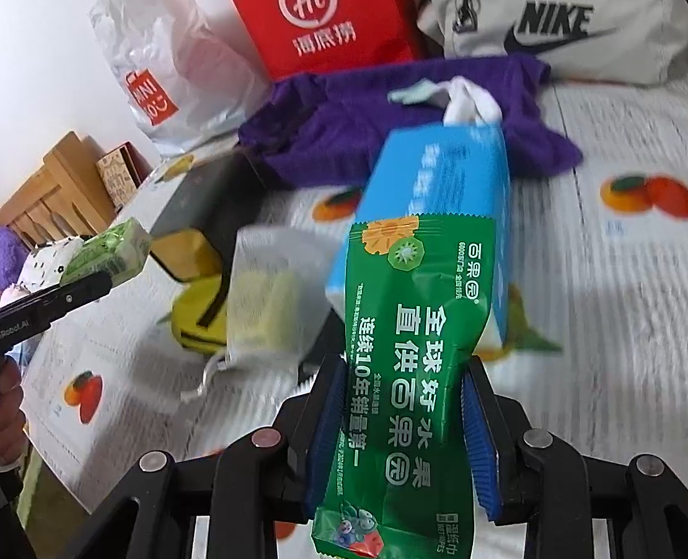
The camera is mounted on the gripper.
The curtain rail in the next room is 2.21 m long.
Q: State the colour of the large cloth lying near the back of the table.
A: The cloth is purple.
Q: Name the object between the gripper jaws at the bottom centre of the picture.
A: It is a green packet with white Chinese writing on it.
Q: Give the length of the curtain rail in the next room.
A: The curtain rail is 2.21 m long.
Q: At what distance from the camera does the translucent drawstring bag at x=271, y=300 appear? I need it in cm.
A: In camera coordinates, the translucent drawstring bag at x=271, y=300 has a depth of 24.4 cm.
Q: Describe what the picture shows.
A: A gripper holds a packet above a table with a fruit-patterned cover, with bags, packs and a folded cloth behind it and a second gripper at the left.
